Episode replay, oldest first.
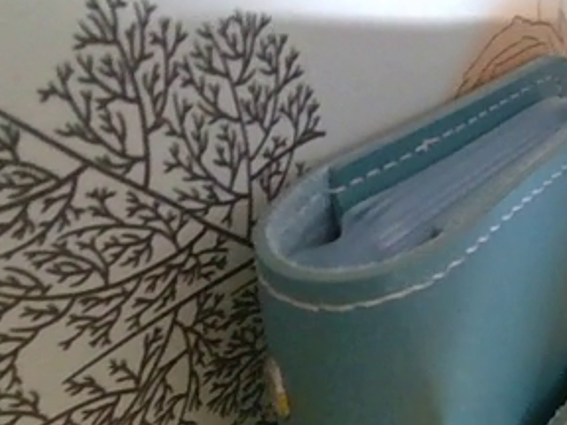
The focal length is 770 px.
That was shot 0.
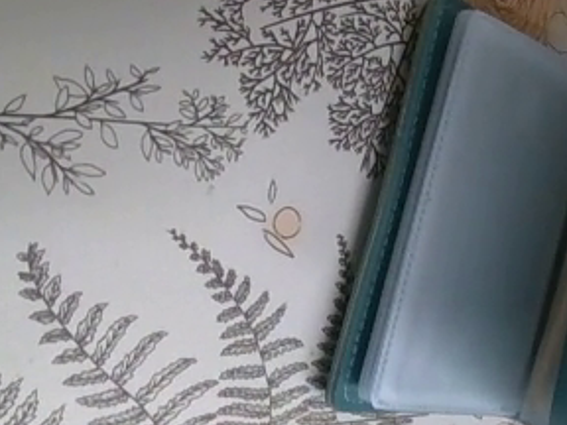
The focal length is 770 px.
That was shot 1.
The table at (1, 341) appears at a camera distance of 14.3 centimetres.
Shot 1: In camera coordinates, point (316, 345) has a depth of 18.4 centimetres.
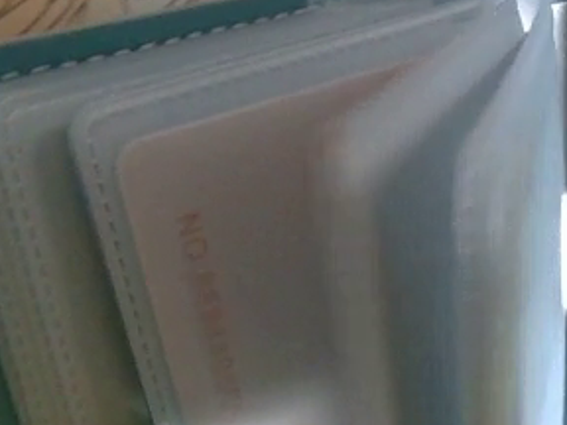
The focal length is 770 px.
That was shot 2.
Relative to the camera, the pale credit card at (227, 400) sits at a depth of 8.7 centimetres.
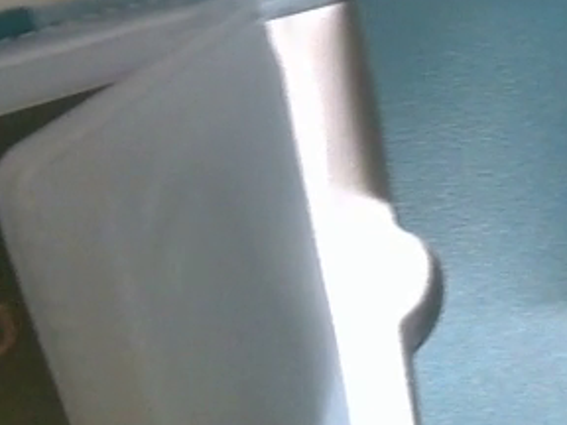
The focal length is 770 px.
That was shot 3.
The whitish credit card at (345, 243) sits 12.6 centimetres from the camera.
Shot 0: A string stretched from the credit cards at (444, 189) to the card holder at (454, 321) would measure 1.8 centimetres.
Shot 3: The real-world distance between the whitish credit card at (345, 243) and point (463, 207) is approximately 2.0 centimetres.
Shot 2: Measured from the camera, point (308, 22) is 9.7 centimetres away.
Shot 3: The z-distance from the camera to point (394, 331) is 12.9 centimetres.
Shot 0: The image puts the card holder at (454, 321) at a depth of 7.8 centimetres.
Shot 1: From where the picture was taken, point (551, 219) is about 20.2 centimetres away.
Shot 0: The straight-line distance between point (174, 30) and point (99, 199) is 1.8 centimetres.
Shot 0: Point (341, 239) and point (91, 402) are 3.1 centimetres apart.
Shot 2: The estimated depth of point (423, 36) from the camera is 9.7 centimetres.
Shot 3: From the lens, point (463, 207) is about 11.8 centimetres away.
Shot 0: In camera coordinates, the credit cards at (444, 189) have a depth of 8.9 centimetres.
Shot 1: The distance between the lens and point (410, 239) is 17.5 centimetres.
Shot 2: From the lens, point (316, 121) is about 8.3 centimetres away.
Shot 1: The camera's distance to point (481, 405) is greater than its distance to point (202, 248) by 3.7 centimetres.
